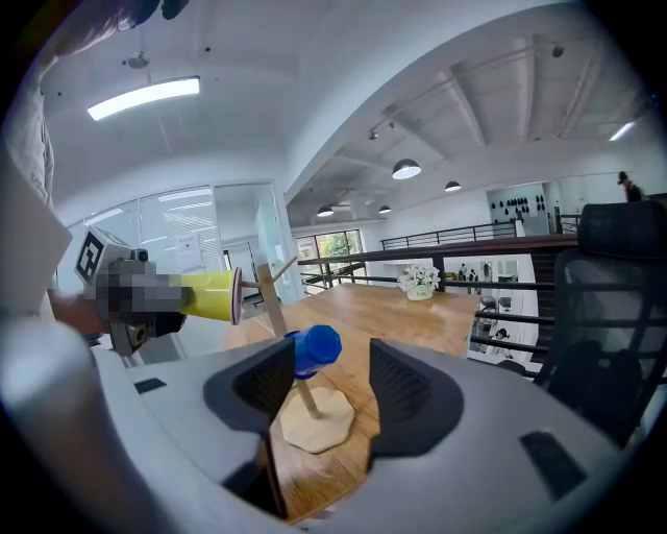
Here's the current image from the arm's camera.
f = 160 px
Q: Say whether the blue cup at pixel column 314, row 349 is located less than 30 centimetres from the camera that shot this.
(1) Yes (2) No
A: 1
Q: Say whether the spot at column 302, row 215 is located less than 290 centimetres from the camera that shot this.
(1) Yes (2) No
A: 2
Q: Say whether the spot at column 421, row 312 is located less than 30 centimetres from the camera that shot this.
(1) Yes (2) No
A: 2
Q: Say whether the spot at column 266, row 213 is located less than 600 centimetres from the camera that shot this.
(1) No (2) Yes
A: 2
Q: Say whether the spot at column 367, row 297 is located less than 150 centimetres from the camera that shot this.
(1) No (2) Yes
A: 2
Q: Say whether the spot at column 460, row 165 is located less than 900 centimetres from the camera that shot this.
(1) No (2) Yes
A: 2
